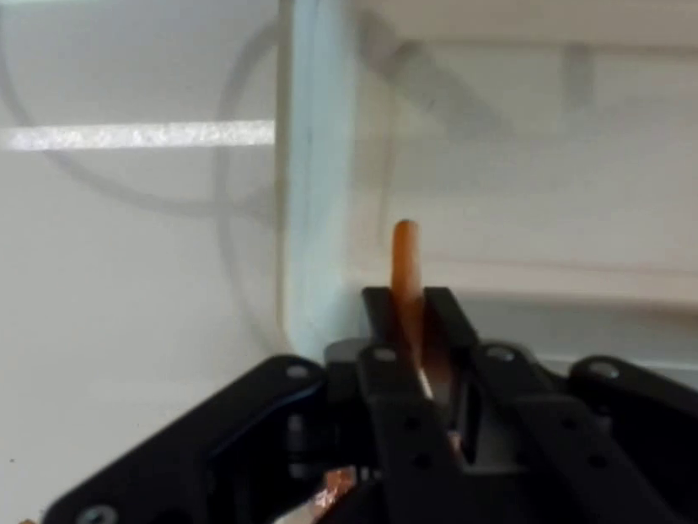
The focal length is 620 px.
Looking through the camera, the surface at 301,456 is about 12 cm away.
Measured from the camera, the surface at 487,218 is 22 cm away.
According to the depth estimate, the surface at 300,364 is 12 cm from the camera.
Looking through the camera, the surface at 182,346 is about 26 cm away.
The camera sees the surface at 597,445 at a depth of 10 cm.
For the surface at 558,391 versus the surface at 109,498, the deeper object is the surface at 558,391.
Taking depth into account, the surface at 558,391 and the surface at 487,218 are 11 cm apart.
